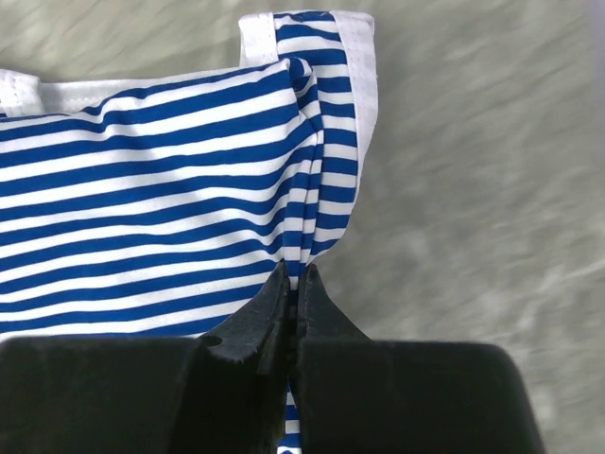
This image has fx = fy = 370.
From point [182, 148], how far is point [439, 70] (cm)? Answer in JSON.

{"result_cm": 12.2}

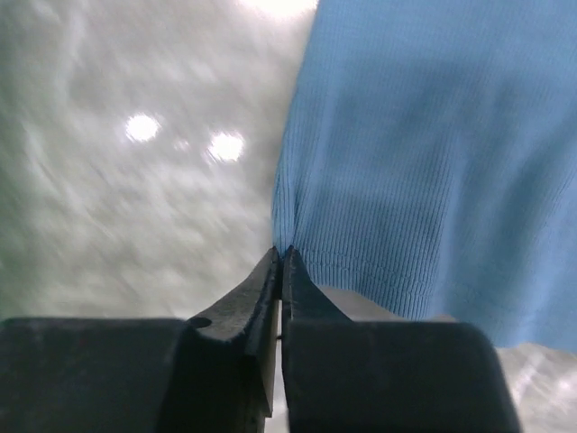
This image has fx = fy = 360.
From point [108, 73], how far is point [521, 337] (cm)? Answer in JSON.

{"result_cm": 19.9}

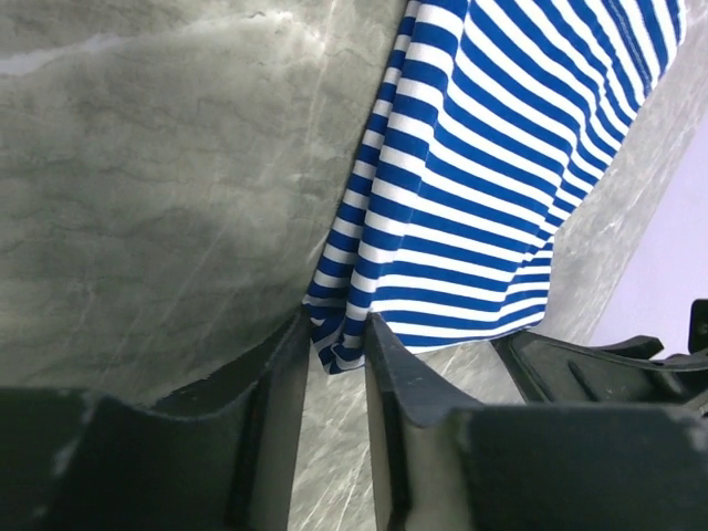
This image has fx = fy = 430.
From point [191, 146], how far is point [221, 375] (cm)? Answer in JSON.

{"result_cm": 5.3}

